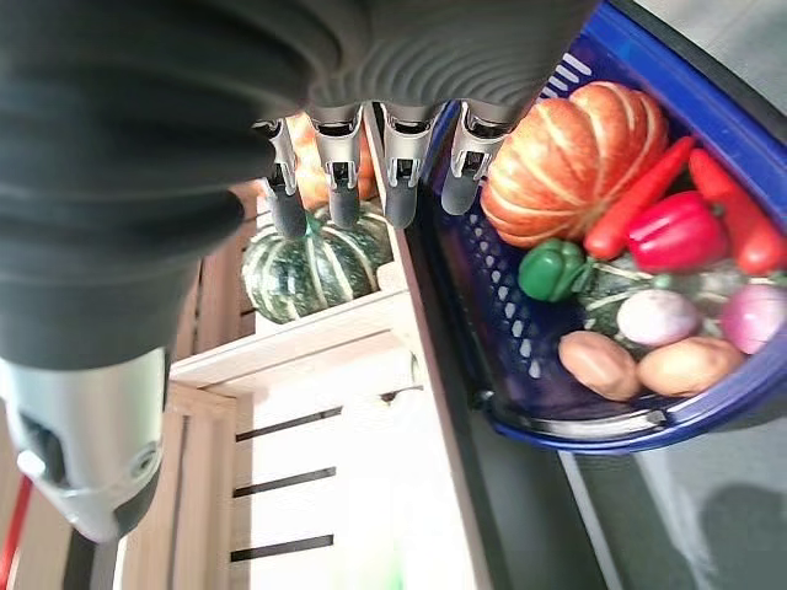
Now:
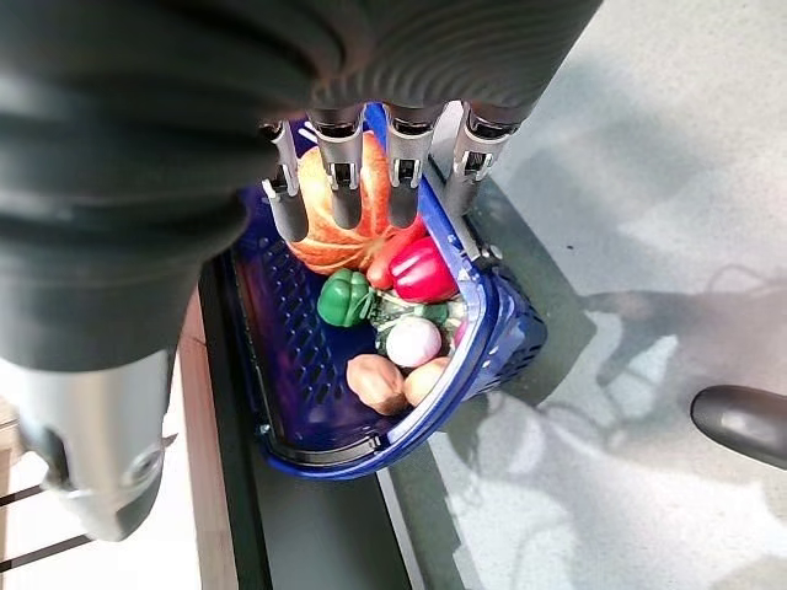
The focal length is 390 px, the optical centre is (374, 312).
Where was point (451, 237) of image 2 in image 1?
[777, 172]
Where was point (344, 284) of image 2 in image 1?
[556, 255]
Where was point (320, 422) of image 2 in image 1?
[537, 398]
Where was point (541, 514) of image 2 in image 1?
out of view
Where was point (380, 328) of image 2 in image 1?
[595, 304]
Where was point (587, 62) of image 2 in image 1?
out of view
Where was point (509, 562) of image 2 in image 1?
out of view
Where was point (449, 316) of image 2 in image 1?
[701, 289]
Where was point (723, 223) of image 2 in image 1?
out of view
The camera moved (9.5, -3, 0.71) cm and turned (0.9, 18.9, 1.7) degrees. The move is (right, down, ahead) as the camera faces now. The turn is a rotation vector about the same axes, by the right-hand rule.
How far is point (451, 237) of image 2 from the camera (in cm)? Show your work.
Match in image 1: (777, 172)
Lens distortion: small
With the camera's turn undone = (777, 172) rotated by (-0.9, -18.9, -1.7) degrees = (569, 201)
Disparity in x = 569 - 451 = 118 px
Pixels from centre = 569 - 374 = 195 px
Depth = (focal length * move right - pixels from centre * move ahead) / disparity = (390 * 9.5 - 195 * 0.71) / 118 = (3705 - 138.45) / 118 = 3566.55 / 118 = 30.2 cm
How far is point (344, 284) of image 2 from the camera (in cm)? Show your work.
Match in image 1: (556, 255)
Lens distortion: small
With the camera's turn undone = (556, 255) rotated by (-0.9, -18.9, -1.7) degrees = (414, 263)
Disparity in x = 414 - 344 = 70 px
Pixels from centre = 414 - 374 = 40 px
Depth = (focal length * move right - pixels from centre * move ahead) / disparity = (390 * 9.5 - 40 * 0.71) / 70 = (3705 - 28.4) / 70 = 3676.6 / 70 = 52.5 cm
